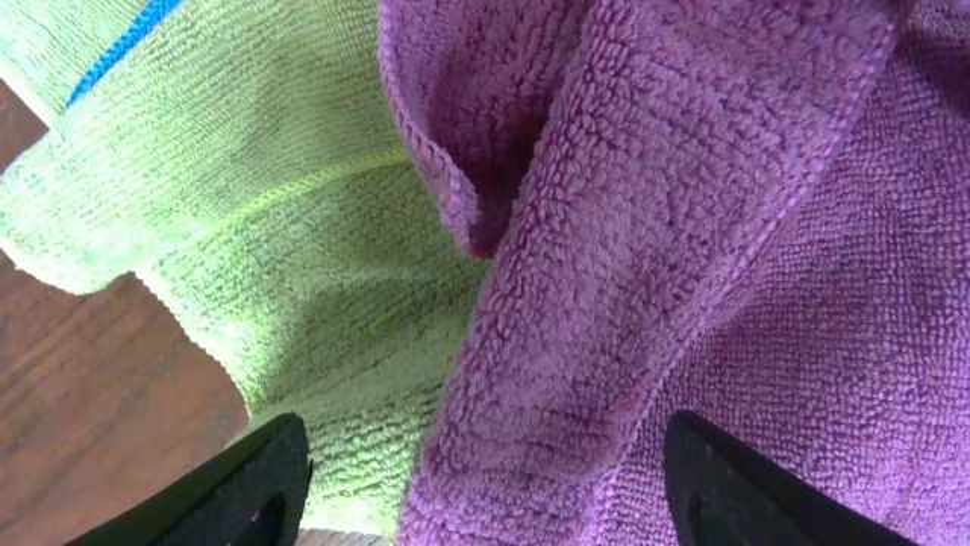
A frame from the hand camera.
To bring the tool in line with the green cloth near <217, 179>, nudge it left.
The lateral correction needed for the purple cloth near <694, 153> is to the right.
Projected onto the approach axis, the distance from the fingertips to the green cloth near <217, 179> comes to 5 centimetres.
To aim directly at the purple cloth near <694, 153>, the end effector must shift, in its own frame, up.
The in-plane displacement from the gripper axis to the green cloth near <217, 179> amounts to 6 centimetres left and 4 centimetres up.
